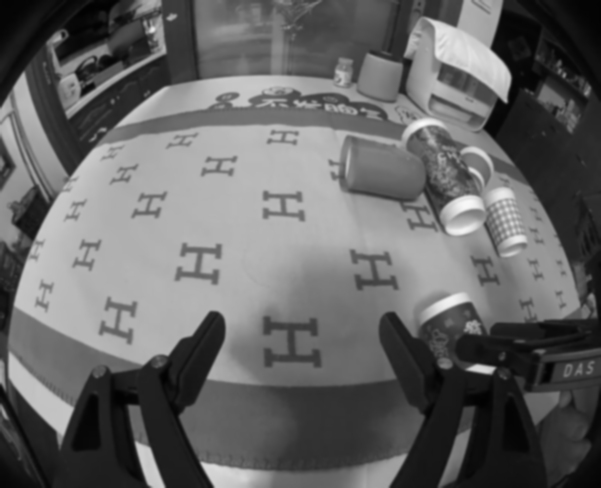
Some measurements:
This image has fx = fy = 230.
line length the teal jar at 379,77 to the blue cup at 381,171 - 41.4 cm
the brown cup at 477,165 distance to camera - 27.1 cm
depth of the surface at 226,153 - 30.6 cm
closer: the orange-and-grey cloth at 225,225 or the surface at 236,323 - the surface at 236,323
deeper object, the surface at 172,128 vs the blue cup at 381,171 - the surface at 172,128
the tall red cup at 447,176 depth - 23.4 cm
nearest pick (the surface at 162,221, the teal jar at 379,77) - the surface at 162,221
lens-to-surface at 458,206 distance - 21.7 cm
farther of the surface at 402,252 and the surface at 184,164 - the surface at 184,164
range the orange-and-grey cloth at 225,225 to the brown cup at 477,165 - 38.6 cm
